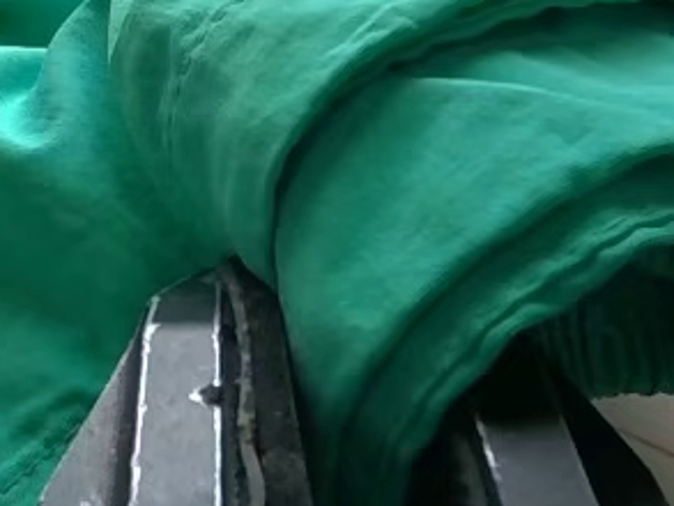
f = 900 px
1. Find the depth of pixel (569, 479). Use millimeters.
64
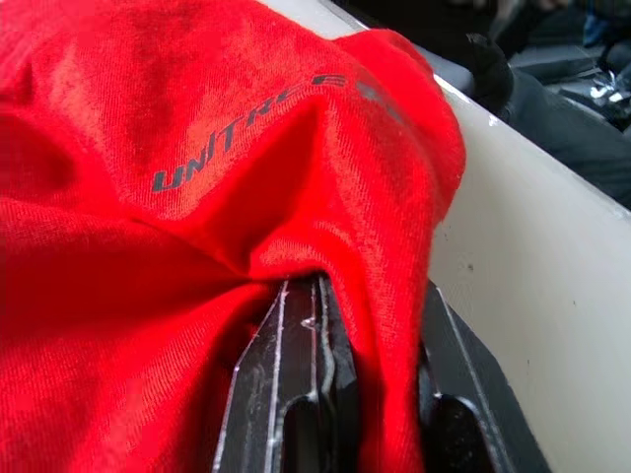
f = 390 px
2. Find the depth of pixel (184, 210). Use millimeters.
85
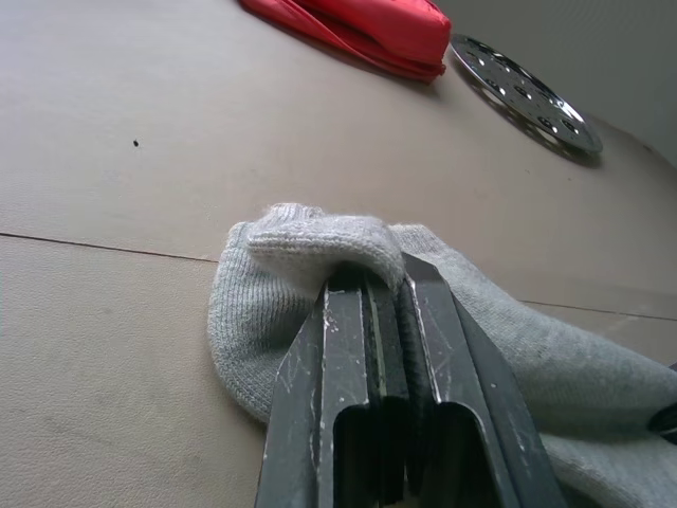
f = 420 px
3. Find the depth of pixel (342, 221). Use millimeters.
81
